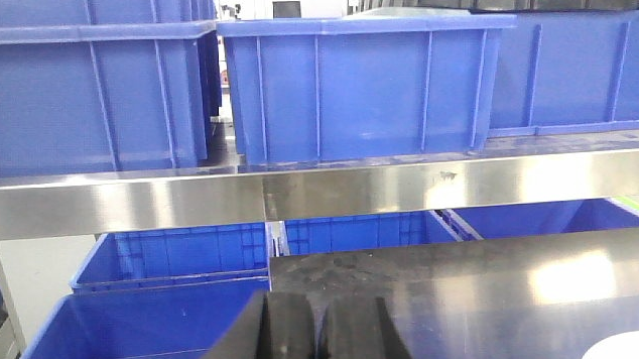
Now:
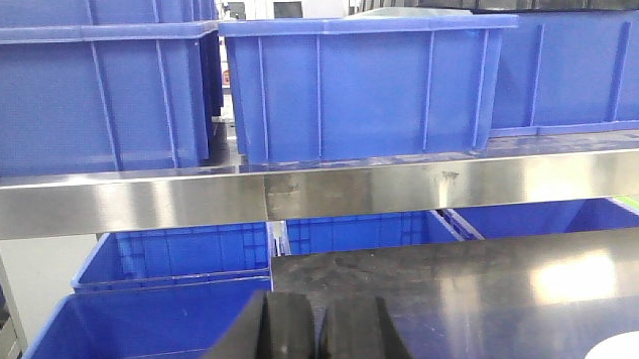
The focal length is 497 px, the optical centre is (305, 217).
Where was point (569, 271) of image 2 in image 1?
[568, 271]
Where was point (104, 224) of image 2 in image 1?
[103, 224]
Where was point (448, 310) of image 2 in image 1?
[446, 310]
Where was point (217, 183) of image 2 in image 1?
[215, 183]
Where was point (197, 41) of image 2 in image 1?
[195, 41]
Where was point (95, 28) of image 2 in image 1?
[93, 28]
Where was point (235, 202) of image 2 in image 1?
[233, 202]
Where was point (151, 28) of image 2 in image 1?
[149, 28]
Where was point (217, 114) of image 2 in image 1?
[215, 114]
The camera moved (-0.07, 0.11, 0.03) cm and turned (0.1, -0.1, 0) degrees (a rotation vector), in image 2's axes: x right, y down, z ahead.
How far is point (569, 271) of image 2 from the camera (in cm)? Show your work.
Same point in image 1: (568, 271)
Lens distortion: small
Without the rotation = (568, 271) rotated by (-0.1, 0.1, 0) degrees = (569, 272)
Disparity in y = 272 - 271 = 1 px, too small to triangulate
Depth by eye: about 55.0 cm
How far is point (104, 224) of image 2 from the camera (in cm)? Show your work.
Same point in image 1: (103, 224)
Lens distortion: small
Without the rotation = (103, 224) rotated by (-0.1, 0.1, 0) degrees = (104, 225)
Disparity in y = 225 - 224 = 1 px, too small to triangulate
Depth by eye: about 57.1 cm
